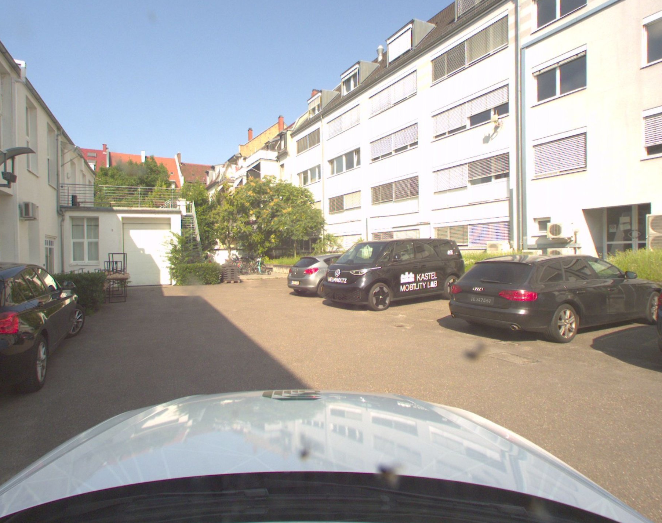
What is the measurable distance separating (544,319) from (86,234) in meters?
19.1

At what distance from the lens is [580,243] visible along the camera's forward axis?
15.0 metres

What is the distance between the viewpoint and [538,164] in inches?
637

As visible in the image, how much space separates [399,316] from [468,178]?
496 inches

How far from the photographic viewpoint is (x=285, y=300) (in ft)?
37.6

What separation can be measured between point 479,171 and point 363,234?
8941 mm

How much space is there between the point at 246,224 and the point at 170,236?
916 cm

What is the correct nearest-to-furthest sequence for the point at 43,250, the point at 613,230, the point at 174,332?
the point at 174,332, the point at 43,250, the point at 613,230

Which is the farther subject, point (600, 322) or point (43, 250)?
point (43, 250)

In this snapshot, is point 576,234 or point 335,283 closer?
point 335,283

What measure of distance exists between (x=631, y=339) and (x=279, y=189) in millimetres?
24863

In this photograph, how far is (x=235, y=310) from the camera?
9.25 meters

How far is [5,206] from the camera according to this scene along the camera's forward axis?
1030 cm

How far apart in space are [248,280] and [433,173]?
12.0m

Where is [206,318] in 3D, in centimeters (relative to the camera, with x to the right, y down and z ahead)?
(-296, 132, 811)

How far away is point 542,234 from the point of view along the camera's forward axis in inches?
637

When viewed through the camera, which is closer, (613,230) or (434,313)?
(434,313)

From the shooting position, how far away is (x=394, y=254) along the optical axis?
9.98 m

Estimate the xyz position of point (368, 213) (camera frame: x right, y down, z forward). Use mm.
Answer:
(2441, -3248, 25066)

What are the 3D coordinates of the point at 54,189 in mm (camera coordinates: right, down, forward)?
(-13068, -3344, 15241)

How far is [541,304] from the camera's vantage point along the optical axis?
6.10m

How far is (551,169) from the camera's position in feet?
51.8

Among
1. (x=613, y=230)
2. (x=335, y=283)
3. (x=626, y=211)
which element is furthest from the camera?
(x=626, y=211)
